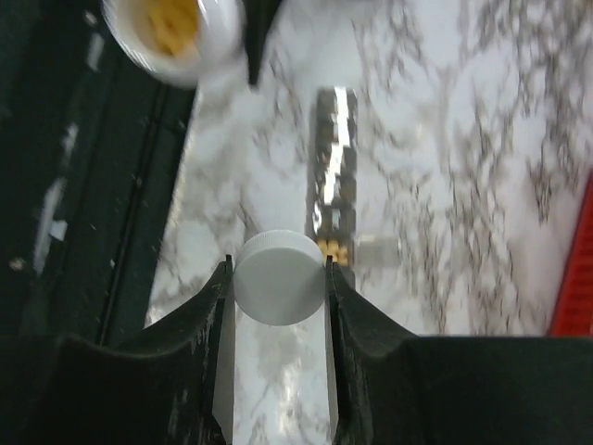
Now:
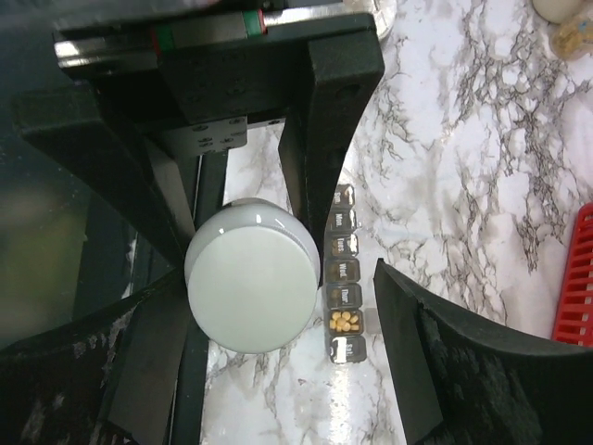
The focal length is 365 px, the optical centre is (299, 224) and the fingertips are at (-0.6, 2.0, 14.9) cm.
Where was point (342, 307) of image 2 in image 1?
[330, 233]
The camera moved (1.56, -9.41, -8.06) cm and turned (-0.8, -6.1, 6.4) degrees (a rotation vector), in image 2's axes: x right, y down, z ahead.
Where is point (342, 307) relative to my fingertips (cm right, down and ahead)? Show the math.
Same point in image 1: (330, 233)
Lens distortion: small
With the camera's turn undone = (330, 233) rotated by (0.8, 6.1, -6.4) degrees = (370, 222)
Parallax in y = 222 - 307 = -85 px
Pixels from centre = 222 - 224 = -2 px
Depth = (focal length × move down - pixels from centre × move ahead) / parallax = (365 × (-9.41) - (-2) × (-8.06)) / (-85) = (-3434.65 - 16.12) / (-85) = -3450.77 / (-85) = 40.6 cm
Right of the camera = (x - centre x) × depth / focal length = (342 - 299) × 40.6 / 365 = 4.8 cm
Down from the camera = (y - centre y) × depth / focal length = (307 - 224) × 40.6 / 365 = 9.2 cm
Offset = (right, down, depth) - fingertips = (4.8, 9.2, 40.6) - (-0.6, 2.0, 14.9) = (5.4, 7.2, 25.7) cm
Would the fingertips close on that exact spot? no
